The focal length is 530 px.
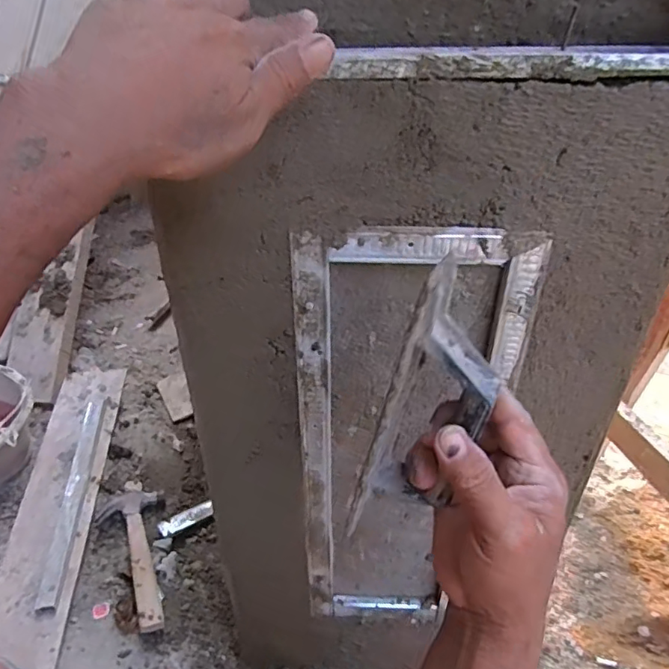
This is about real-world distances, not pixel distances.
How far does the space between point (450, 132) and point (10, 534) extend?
38.12 inches

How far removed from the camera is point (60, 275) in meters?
1.217

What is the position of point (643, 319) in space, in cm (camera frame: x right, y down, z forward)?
(25.9, -1.1, 45.6)

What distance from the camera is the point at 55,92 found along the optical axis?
235 mm

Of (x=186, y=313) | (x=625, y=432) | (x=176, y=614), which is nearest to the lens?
(x=186, y=313)

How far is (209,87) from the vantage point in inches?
10.59

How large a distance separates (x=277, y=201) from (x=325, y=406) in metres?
0.199

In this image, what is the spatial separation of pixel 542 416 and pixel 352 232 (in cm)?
25.7

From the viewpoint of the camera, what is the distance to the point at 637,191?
404mm

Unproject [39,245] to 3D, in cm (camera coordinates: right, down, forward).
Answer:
(-12.7, -3.7, 23.1)

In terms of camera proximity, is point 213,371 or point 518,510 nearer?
point 518,510

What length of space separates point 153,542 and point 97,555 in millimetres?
96

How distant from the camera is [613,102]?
1.234ft

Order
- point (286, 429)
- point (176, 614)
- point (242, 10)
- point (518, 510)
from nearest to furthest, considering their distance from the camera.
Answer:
point (518, 510)
point (242, 10)
point (286, 429)
point (176, 614)

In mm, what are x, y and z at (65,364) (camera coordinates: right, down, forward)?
(-608, 70, 1192)

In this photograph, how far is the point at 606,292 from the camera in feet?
1.464

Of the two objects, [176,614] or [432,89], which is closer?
[432,89]

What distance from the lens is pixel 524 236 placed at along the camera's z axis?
42.1 centimetres

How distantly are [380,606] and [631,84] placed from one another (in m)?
0.624

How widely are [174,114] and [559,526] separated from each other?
11.74 inches

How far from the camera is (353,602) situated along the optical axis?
68.1 cm

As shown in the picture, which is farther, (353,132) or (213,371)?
(213,371)

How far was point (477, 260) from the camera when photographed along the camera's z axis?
0.432 metres
